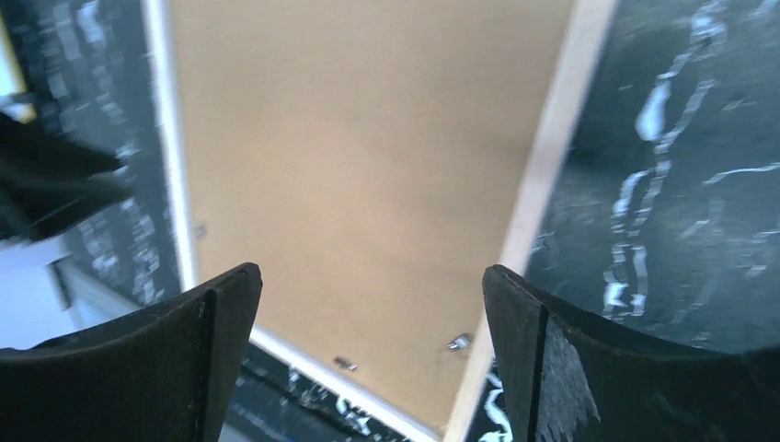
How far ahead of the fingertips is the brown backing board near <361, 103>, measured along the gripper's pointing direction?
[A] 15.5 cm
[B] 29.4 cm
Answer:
A
